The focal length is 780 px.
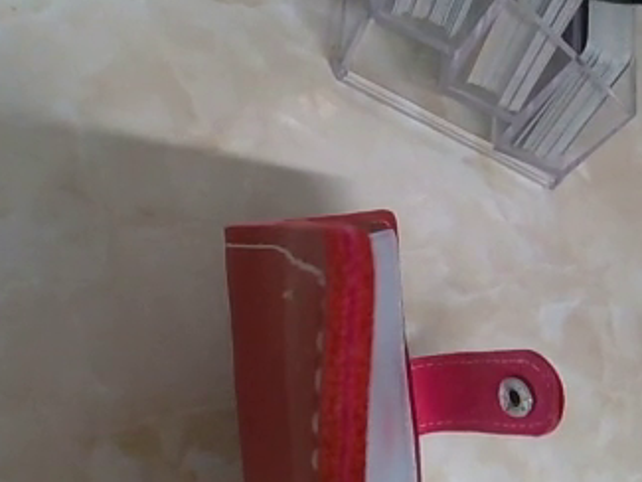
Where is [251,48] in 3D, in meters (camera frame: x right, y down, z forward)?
(-0.019, -0.052, 0.217)

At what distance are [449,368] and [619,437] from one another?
10.9 centimetres

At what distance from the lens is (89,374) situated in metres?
0.170

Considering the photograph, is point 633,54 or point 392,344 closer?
point 392,344

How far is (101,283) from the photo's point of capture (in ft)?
0.579

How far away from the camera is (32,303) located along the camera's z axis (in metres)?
0.167

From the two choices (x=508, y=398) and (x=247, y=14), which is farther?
(x=247, y=14)

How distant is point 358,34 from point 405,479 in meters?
0.136

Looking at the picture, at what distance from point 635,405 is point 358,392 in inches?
9.36

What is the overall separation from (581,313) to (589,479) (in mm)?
56

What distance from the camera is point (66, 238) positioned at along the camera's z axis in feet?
0.574

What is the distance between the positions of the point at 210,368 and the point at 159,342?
0.014 m

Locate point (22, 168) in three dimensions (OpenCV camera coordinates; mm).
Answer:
(-66, -16, 174)

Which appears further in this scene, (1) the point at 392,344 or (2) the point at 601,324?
(2) the point at 601,324

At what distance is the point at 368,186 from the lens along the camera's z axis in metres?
0.228

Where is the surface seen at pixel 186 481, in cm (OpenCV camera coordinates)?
(-3.1, 5.5, 17.5)

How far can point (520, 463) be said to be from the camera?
233mm

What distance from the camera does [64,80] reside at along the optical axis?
7.27 inches

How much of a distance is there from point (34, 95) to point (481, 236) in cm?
13.9

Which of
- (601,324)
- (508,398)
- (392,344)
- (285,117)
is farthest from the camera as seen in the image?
(601,324)

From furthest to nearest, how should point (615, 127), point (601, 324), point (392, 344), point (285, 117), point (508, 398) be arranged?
point (601, 324) > point (615, 127) > point (285, 117) > point (508, 398) > point (392, 344)

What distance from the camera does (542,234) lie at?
265 mm

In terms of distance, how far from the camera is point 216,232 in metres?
0.197
